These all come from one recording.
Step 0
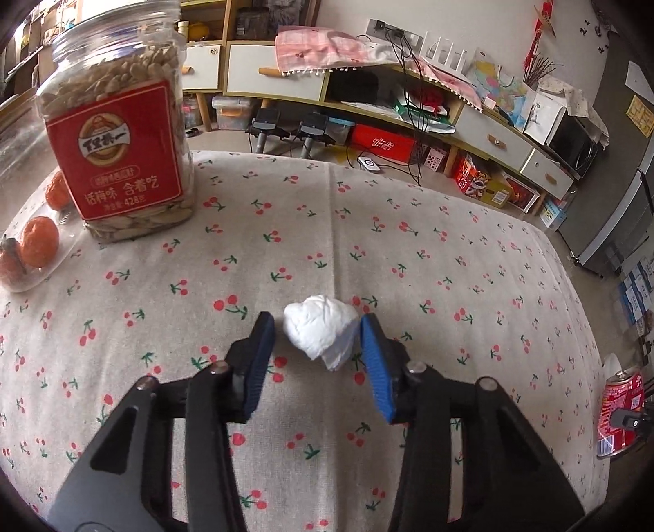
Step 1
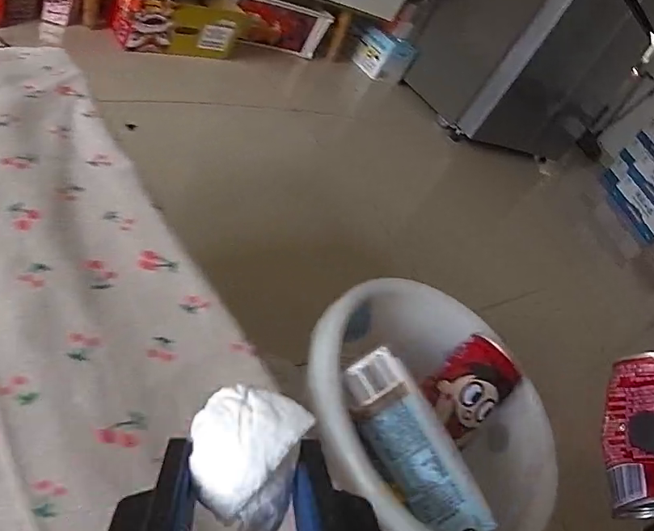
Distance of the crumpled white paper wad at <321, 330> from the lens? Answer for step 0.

0.106 m.

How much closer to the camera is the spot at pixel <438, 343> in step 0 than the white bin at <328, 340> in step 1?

0.114 m.

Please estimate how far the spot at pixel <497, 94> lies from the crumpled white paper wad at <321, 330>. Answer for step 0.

1.401 m.

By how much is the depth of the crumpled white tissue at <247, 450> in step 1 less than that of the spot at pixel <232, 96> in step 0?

0.694 m.

